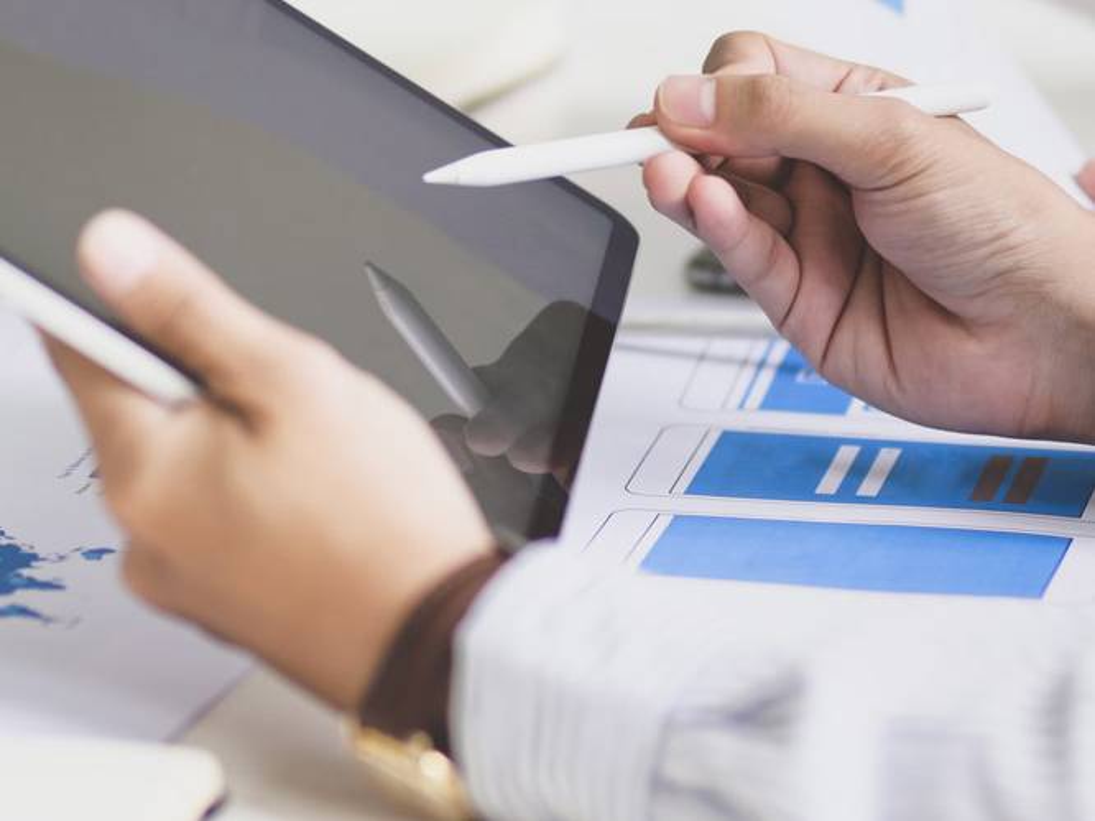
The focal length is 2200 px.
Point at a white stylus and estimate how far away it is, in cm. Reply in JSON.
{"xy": [650, 143], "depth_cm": 62.5}
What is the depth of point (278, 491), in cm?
46.7
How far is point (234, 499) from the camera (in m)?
0.468
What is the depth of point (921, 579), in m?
0.591
